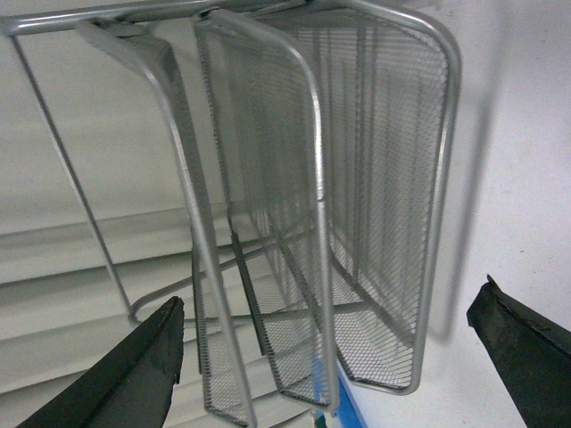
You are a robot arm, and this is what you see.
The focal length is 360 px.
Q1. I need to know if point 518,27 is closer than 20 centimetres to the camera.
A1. yes

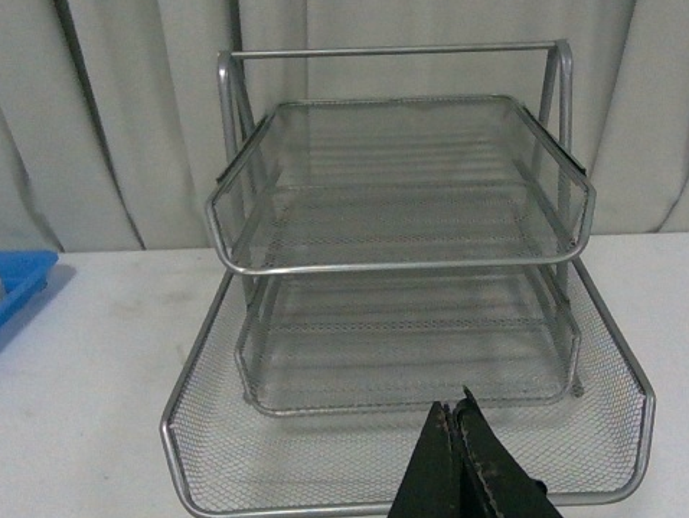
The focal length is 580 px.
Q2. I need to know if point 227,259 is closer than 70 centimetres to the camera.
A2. yes

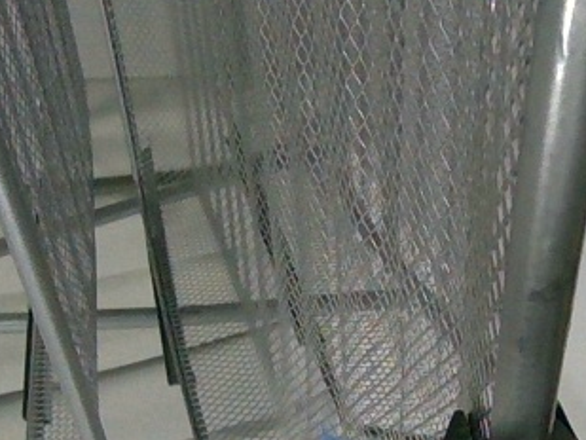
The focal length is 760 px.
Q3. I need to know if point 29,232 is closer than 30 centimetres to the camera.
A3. yes

